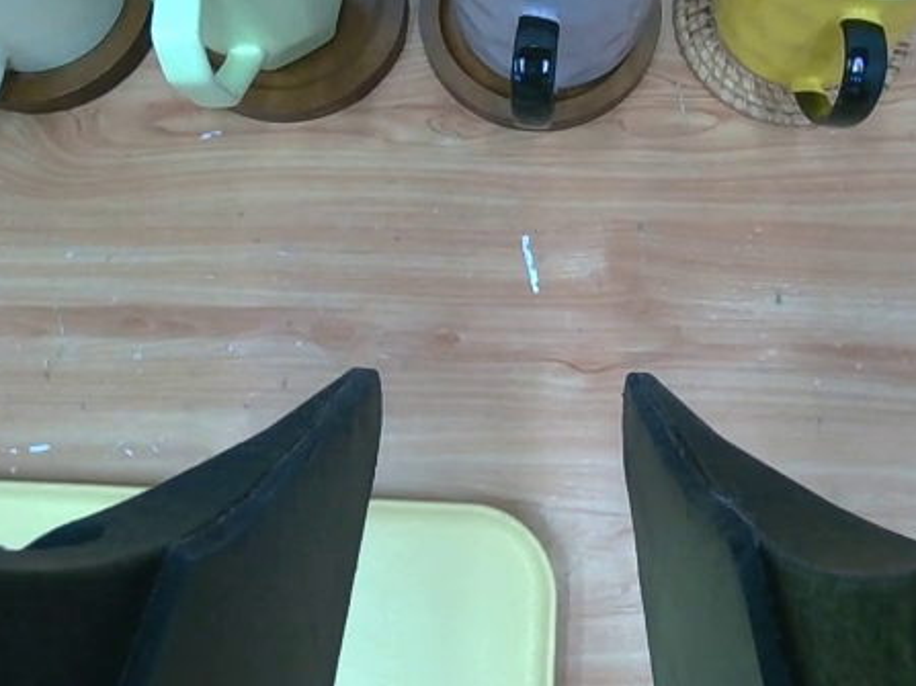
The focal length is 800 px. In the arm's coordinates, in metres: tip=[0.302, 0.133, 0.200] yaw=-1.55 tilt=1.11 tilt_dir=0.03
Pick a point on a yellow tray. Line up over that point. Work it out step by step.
Yellow tray: pixel (449, 641)
Where the gripper would land: (520, 444)
Gap right in the picture ≈ -0.027 m
Gap up in the picture ≈ -0.076 m
Picture right, in the arm's axes = (cos(yaw), sin(yaw)) = (cos(-1.55), sin(-1.55)) = (0.021, -1.000)
Picture up, in the arm's axes = (-sin(yaw), cos(yaw)) = (1.000, 0.021)
Move = gap right × picture right + gap up × picture up = -0.027 × (0.021, -1.000) + (-0.076) × (1.000, 0.021) = (-0.077, 0.025) m
Target = tip + move = (0.302, 0.133) + (-0.077, 0.025) = (0.225, 0.158) m
Distance to move = √((-0.077)² + 0.025²) = 0.081 m
Lined up before the move (within 0.02 m)? 0.081 ≥ 0.02, so no
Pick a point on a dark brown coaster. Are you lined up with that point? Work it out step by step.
Dark brown coaster: pixel (478, 89)
Where the gripper would land: (520, 444)
Gap right in the picture ≈ -0.020 m
Gap up in the picture ≈ 0.153 m
Picture right, in the arm's axes = (cos(yaw), sin(yaw)) = (cos(-1.55), sin(-1.55)) = (0.021, -1.000)
Picture up, in the arm's axes = (-sin(yaw), cos(yaw)) = (1.000, 0.021)
Move = gap right × picture right + gap up × picture up = -0.020 × (0.021, -1.000) + 0.153 × (1.000, 0.021) = (0.153, 0.023) m
Target = tip + move = (0.302, 0.133) + (0.153, 0.023) = (0.455, 0.156) m
Distance to move = √(0.153² + 0.023²) = 0.155 m
Lined up (within 0.02 m)? 0.155 ≥ 0.02, so no
